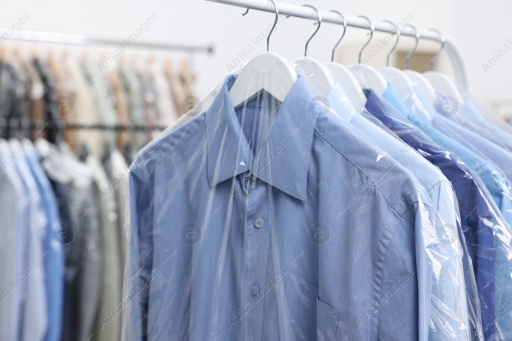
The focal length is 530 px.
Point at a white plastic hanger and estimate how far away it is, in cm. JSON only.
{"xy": [345, 75], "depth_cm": 97.2}
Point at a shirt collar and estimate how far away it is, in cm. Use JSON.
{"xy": [274, 148], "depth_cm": 85.7}
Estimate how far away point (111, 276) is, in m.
1.31
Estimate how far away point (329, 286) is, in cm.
79.9
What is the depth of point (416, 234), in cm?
74.2
